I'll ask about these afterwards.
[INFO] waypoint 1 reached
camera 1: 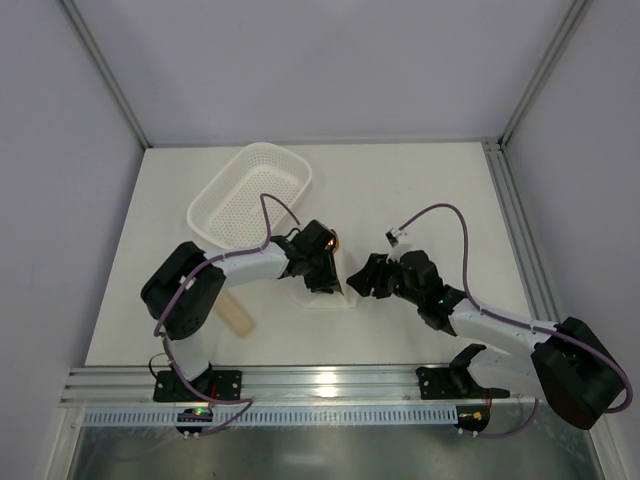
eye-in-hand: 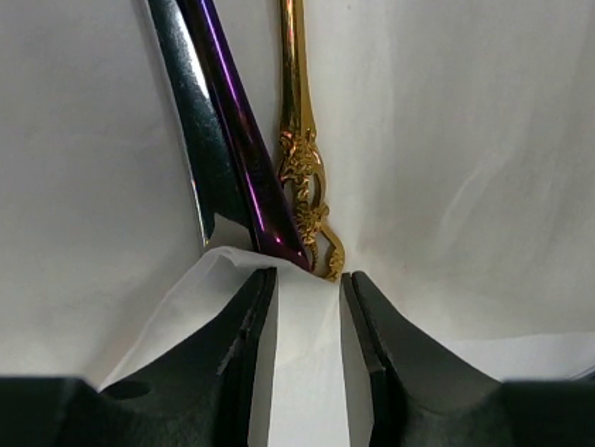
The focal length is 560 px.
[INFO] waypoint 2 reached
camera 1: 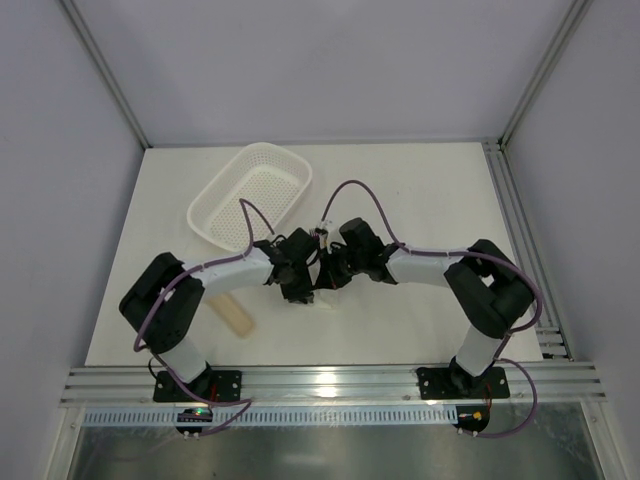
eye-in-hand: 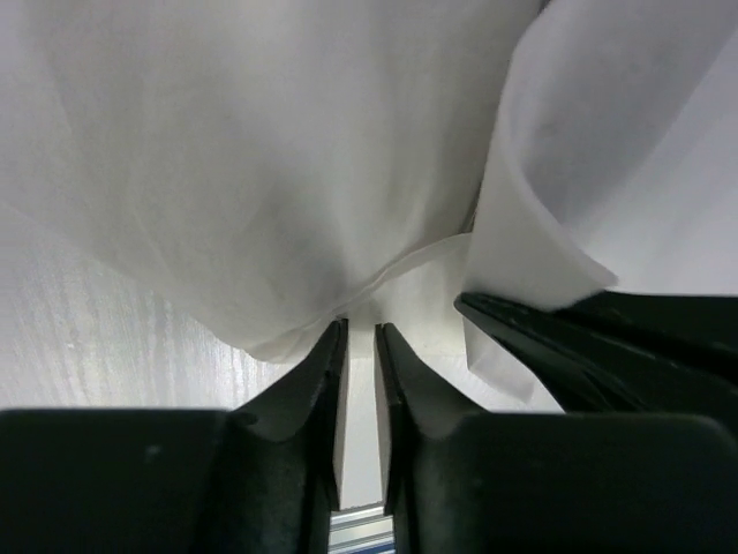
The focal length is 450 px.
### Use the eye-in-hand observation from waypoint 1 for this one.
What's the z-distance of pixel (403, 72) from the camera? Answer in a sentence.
Relative to the camera, pixel (403, 72) sits at a depth of 139 millimetres.

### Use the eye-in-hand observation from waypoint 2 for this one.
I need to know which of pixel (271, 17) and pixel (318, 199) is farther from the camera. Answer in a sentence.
Between pixel (271, 17) and pixel (318, 199), the object deeper in the scene is pixel (318, 199).

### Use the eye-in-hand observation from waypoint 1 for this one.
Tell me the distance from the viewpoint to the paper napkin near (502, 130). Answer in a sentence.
The camera sees the paper napkin near (502, 130) at a depth of 167 millimetres.

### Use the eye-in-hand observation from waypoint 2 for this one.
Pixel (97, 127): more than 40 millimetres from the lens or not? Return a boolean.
True

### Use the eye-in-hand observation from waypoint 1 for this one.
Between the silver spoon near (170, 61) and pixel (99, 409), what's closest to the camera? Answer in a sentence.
Between the silver spoon near (170, 61) and pixel (99, 409), the one more in the foreground is pixel (99, 409).

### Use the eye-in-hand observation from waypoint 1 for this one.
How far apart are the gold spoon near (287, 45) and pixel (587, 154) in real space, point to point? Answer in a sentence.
The distance of the gold spoon near (287, 45) from pixel (587, 154) is about 130 millimetres.

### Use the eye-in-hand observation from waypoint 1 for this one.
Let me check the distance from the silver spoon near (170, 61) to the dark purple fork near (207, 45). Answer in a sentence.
In the real scene, the silver spoon near (170, 61) and the dark purple fork near (207, 45) are separated by 8 millimetres, point to point.

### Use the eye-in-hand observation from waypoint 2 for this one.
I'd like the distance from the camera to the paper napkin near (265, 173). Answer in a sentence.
Along the camera's viewing axis, the paper napkin near (265, 173) is 112 millimetres out.

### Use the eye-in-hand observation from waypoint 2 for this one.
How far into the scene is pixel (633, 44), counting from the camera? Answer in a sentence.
Measured from the camera, pixel (633, 44) is 115 millimetres away.

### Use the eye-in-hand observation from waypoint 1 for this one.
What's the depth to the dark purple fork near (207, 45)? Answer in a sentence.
In camera coordinates, the dark purple fork near (207, 45) has a depth of 108 millimetres.

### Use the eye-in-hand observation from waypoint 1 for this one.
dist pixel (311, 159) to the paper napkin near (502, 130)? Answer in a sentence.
From pixel (311, 159) to the paper napkin near (502, 130) it is 67 millimetres.

